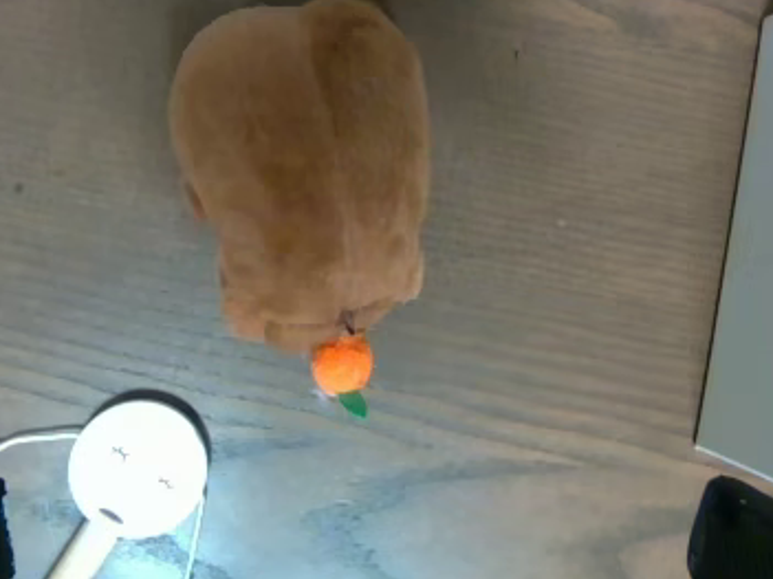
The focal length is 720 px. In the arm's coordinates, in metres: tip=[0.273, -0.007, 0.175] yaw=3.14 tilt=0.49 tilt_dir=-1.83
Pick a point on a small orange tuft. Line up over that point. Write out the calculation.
Small orange tuft: at (342, 359)
Spot straight below the gripper: (273, 356)
Gap right in the image: about 0.021 m
Gap up in the image: about 0.004 m
Image right, in the arm's axes = (cos(yaw), sin(yaw)) = (cos(3.14), sin(3.14)) = (-1.000, 0.002)
Image up, in the arm's axes = (-sin(yaw), cos(yaw)) = (-0.002, -1.000)
Move = gap right * image right + gap up * image up = 0.021 * (-1.000, 0.002) + 0.004 * (-0.002, -1.000) = (-0.021, -0.004) m
Target = tip + move = (0.273, -0.007) + (-0.021, -0.004) = (0.252, -0.011) m
Length of the move = sqrt((-0.021)^2 + (-0.004)^2) = 0.021 m
Already lined up (within 0.02 m)? 0.021 >= 0.02, so no
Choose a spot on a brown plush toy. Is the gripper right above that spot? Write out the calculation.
Brown plush toy: at (298, 100)
Spot straight below the gripper: (273, 356)
Gap right in the image: about 0.003 m
Gap up in the image: about 0.080 m
Image right, in the arm's axes = (cos(yaw), sin(yaw)) = (cos(3.14), sin(3.14)) = (-1.000, 0.002)
Image up, in the arm's axes = (-sin(yaw), cos(yaw)) = (-0.002, -1.000)
Move = gap right * image right + gap up * image up = 0.003 * (-1.000, 0.002) + 0.080 * (-0.002, -1.000) = (-0.003, -0.080) m
Target = tip + move = (0.273, -0.007) + (-0.003, -0.080) = (0.270, -0.087) m
Length of the move = sqrt((-0.003)^2 + (-0.080)^2) = 0.080 m
Lined up (within 0.02 m)? 0.080 >= 0.02, so no
